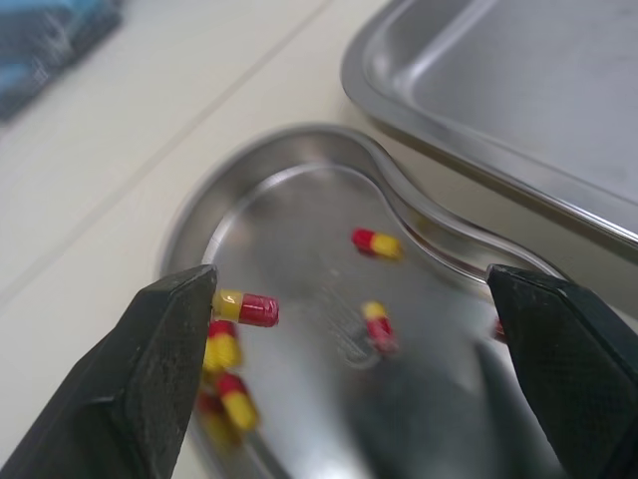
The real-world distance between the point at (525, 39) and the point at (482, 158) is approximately 3.6 in.
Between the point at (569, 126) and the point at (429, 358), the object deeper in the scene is the point at (569, 126).
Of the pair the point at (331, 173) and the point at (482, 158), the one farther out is the point at (331, 173).
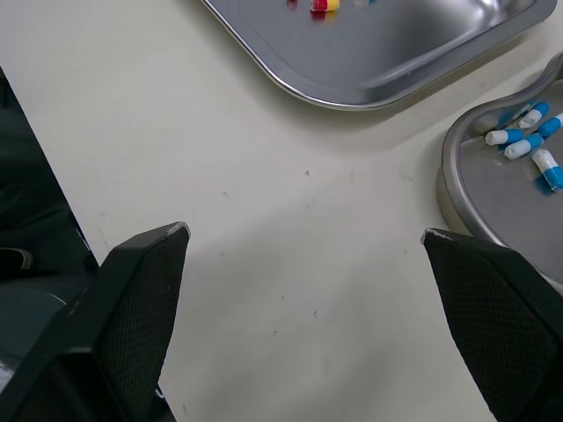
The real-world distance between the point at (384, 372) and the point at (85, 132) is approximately 7.0 in.
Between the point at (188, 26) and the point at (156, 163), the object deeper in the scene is the point at (188, 26).
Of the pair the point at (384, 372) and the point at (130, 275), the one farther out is the point at (384, 372).
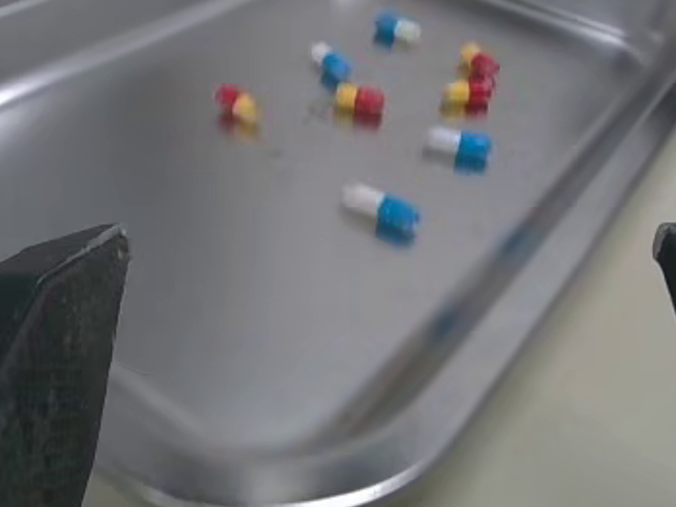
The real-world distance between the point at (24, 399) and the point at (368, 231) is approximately 6.0 in.
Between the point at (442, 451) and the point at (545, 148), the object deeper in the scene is the point at (545, 148).
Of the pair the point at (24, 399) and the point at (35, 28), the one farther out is the point at (35, 28).
